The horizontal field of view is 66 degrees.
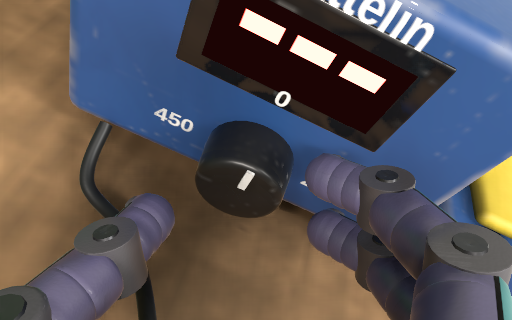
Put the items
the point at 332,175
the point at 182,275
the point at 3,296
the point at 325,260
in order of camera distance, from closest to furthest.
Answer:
the point at 3,296, the point at 332,175, the point at 182,275, the point at 325,260

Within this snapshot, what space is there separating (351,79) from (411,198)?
3.2 cm

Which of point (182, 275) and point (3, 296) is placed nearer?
point (3, 296)

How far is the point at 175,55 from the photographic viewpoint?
0.317ft

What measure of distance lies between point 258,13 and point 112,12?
1.40 inches

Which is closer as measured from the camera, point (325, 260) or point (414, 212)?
point (414, 212)

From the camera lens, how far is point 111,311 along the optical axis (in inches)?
4.06

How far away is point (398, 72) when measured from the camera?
0.277ft

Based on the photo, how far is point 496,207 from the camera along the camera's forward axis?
0.428 feet

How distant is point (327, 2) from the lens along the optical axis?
0.257 ft

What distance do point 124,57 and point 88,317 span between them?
6.3 cm

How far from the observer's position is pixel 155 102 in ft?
0.36

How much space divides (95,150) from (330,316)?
0.09 m

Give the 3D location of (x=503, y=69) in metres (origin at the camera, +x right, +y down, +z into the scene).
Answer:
(0.050, -0.018, 0.080)

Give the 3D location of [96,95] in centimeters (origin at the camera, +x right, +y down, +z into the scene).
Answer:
(-4.6, -1.9, 11.4)

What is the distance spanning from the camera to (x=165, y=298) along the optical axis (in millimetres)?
110

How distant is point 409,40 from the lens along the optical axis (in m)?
0.08

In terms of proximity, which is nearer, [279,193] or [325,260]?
[279,193]

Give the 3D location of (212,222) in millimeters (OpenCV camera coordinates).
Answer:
(-14, 21, 129)

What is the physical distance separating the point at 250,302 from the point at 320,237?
1.59 inches

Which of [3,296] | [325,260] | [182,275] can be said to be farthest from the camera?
[325,260]

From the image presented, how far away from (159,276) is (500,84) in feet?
0.32

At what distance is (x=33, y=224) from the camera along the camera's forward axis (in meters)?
0.11
